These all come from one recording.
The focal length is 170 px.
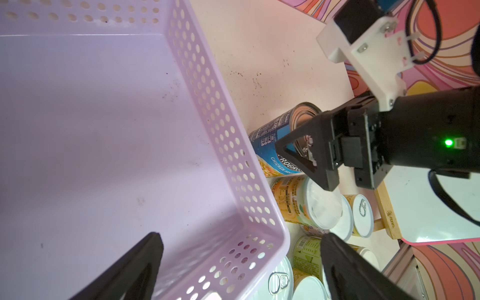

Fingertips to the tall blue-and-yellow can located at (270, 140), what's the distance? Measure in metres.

Approximately 0.150 metres.

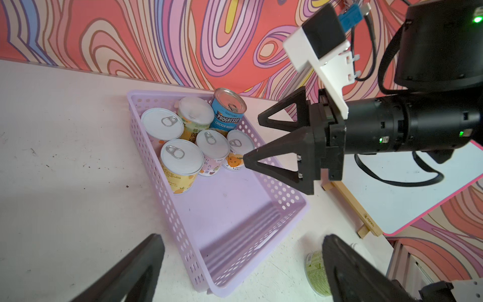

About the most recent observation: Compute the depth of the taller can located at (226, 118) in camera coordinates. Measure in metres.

Roughly 0.381 metres.

